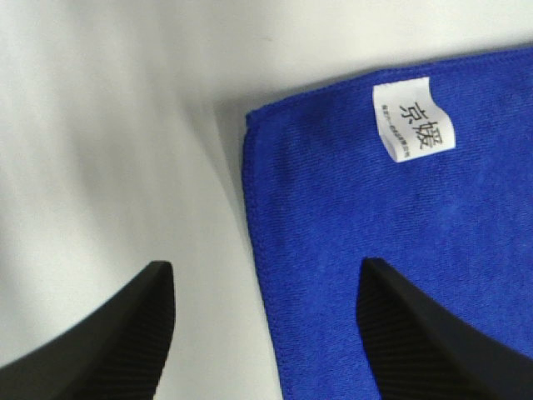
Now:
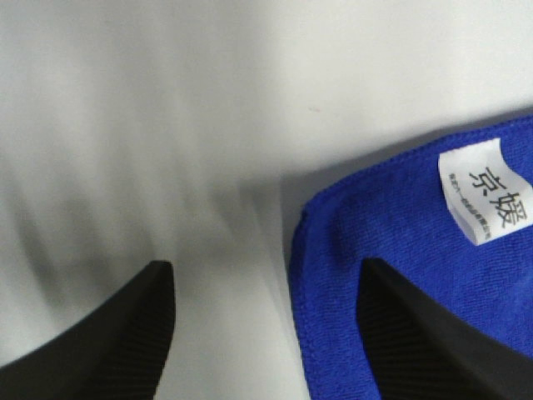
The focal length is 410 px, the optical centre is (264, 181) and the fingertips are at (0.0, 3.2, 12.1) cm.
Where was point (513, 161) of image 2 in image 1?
[440, 99]
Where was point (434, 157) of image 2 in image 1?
[368, 88]
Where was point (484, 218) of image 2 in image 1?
[405, 140]
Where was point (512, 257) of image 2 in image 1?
[438, 185]
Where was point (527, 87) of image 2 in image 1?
[455, 37]
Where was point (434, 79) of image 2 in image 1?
[371, 21]
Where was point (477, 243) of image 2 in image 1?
[397, 160]
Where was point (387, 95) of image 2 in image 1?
[330, 31]
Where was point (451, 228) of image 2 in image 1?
[384, 155]
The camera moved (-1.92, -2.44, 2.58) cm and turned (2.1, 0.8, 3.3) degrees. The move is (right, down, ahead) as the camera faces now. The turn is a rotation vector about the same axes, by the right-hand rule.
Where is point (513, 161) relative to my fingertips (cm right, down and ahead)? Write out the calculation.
In image 1: (440, 99)
Lens distortion: small
Without the rotation = (440, 99) rotated by (-2.1, -0.8, -3.3) degrees = (428, 105)
Shift in x = 428 − 513 = -85 px
Pixels from centre = 428 − 264 = 164 px
Depth = (focal length × move right − pixels from centre × move ahead) / shift = (410 × (-1.92) − 164 × 2.58) / (-85) = (-787.2 − 423.12) / (-85) = -1210.32 / (-85) = 14.2 cm
Right of the camera = (x − centre x) × depth / focal length = (513 − 264) × 14.2 / 410 = 8.6 cm
Down from the camera = (y − centre y) × depth / focal length = (161 − 181) × 14.2 / 410 = -0.7 cm
Offset = (right, down, depth) − fingertips = (8.6, -0.7, 14.2) − (0.0, 3.2, 12.1) = (8.6, -3.9, 2.1) cm
If I closed now, would that point be between the fingertips? no
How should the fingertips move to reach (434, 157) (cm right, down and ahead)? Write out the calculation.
In image 1: (368, 88)
Lens distortion: small
Without the rotation = (368, 88) rotated by (-2.1, -0.8, -3.3) degrees = (356, 98)
Shift in x = 356 − 434 = -78 px
Pixels from centre = 356 − 264 = 92 px
Depth = (focal length × move right − pixels from centre × move ahead) / shift = (410 × (-1.92) − 92 × 2.58) / (-78) = (-787.2 − 237.36) / (-78) = -1024.56 / (-78) = 13.1 cm
Right of the camera = (x − centre x) × depth / focal length = (434 − 264) × 13.1 / 410 = 5.4 cm
Down from the camera = (y − centre y) × depth / focal length = (157 − 181) × 13.1 / 410 = -0.8 cm
Offset = (right, down, depth) − fingertips = (5.4, -0.8, 13.1) − (0.0, 3.2, 12.1) = (5.4, -4.0, 1.0) cm
If I closed now, would that point be between the fingertips? no
